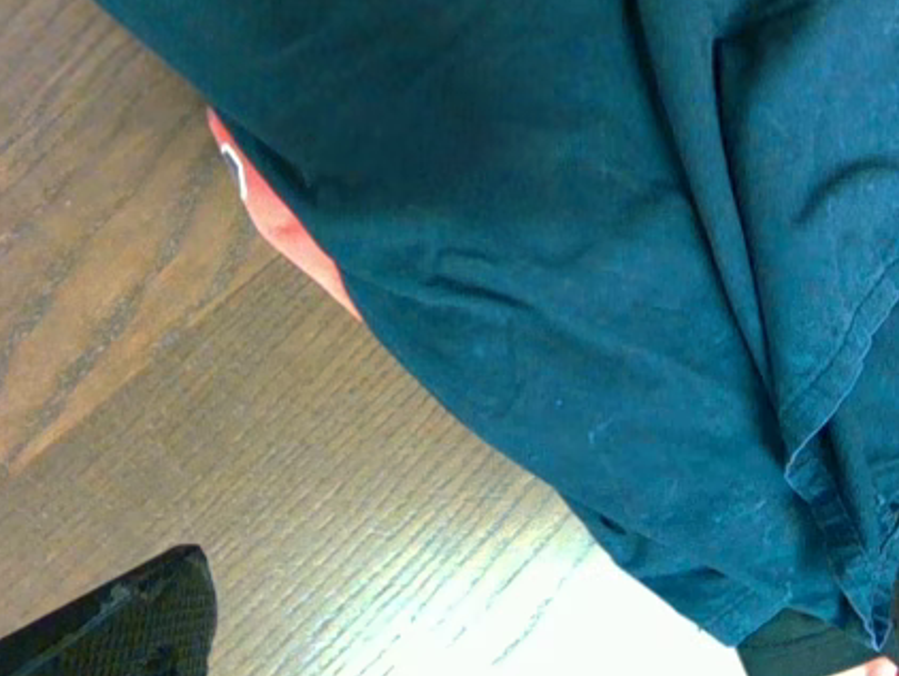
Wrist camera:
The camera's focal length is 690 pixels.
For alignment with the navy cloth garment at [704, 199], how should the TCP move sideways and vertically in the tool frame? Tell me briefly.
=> About 5cm to the right and 2cm up.
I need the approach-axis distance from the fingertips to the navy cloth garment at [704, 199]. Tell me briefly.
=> I'd say 14cm.
